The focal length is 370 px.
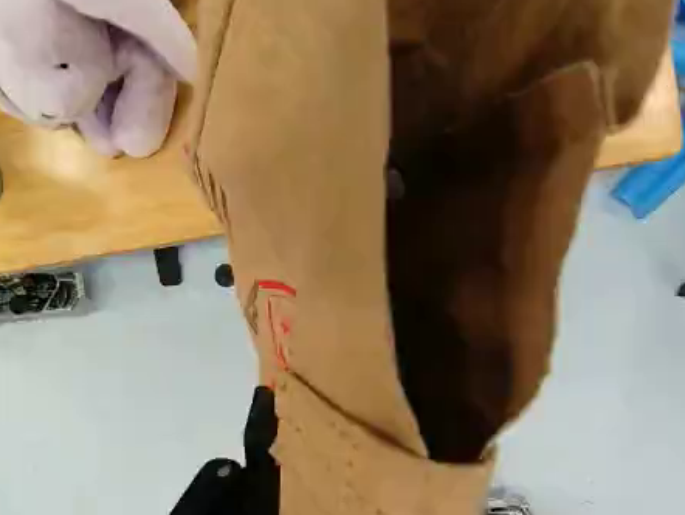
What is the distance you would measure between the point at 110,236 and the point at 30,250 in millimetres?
125

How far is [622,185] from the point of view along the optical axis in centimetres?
106.6

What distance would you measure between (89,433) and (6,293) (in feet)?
2.012

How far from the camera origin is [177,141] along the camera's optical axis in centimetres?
45.7

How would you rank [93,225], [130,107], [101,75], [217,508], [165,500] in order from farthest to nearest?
[165,500] → [93,225] → [130,107] → [101,75] → [217,508]

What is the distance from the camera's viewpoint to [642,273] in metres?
1.073

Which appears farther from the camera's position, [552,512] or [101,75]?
[552,512]

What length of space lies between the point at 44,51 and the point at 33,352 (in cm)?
136.1

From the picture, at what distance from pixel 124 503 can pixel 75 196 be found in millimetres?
1237

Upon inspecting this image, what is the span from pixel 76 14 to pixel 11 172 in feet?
0.981

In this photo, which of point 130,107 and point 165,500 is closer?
point 130,107

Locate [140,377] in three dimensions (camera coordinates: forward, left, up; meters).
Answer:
(1.168, 0.691, -0.408)

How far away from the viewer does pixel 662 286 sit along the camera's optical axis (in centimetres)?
106.6

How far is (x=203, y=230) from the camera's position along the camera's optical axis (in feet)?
1.472

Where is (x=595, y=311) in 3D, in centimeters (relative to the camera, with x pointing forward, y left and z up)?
(107.4, -69.8, -15.4)

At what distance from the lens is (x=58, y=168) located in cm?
47.2

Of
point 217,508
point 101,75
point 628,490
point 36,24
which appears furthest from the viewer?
point 628,490

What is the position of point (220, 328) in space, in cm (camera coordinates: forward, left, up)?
(115.7, 39.6, -23.0)

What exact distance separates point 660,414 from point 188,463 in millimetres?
1431

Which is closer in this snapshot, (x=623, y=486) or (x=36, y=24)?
(x=36, y=24)

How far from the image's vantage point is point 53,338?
120.6 centimetres

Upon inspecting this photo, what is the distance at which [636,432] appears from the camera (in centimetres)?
104.4

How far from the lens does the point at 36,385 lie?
3.943 ft
